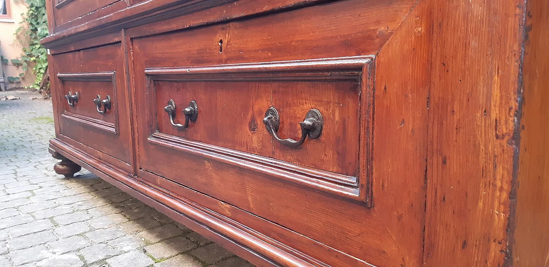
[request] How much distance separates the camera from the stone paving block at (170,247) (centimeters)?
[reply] 139.0
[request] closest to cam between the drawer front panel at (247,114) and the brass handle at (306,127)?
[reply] brass handle
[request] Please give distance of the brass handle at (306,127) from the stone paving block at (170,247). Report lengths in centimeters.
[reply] 71.5
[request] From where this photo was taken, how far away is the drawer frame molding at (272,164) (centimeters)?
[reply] 93.8
